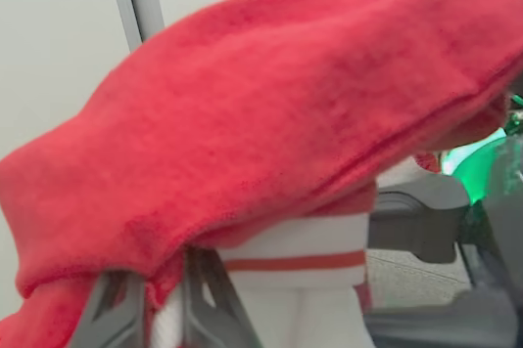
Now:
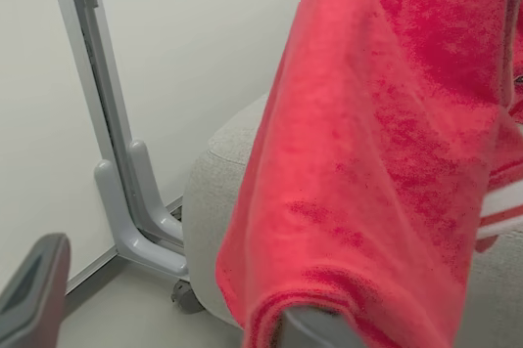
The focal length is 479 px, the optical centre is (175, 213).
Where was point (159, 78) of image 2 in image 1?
hidden
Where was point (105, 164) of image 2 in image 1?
hidden
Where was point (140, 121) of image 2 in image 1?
hidden
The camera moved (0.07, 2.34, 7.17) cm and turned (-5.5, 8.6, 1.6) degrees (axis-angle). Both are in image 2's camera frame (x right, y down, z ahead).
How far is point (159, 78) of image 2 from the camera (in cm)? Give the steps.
In image 1: hidden, so can't triangulate
Estimated depth ≈ 83.5 cm
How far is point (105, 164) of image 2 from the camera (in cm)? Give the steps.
In image 1: hidden, so can't triangulate
Estimated depth ≈ 78.9 cm
